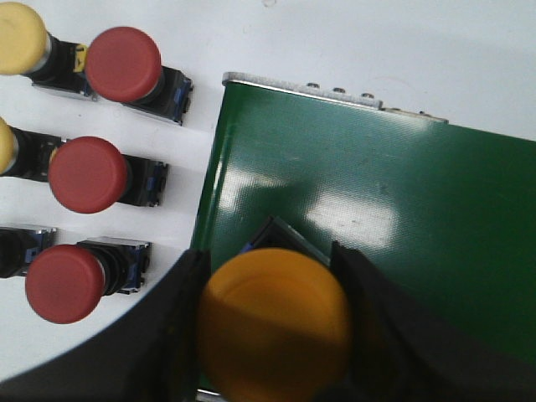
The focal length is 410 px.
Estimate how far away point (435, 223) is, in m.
0.198
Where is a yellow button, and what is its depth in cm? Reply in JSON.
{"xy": [274, 322], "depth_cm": 9.9}
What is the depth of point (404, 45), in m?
0.273
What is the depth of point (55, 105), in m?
0.279
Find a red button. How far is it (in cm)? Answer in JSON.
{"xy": [123, 64], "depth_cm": 20.3}
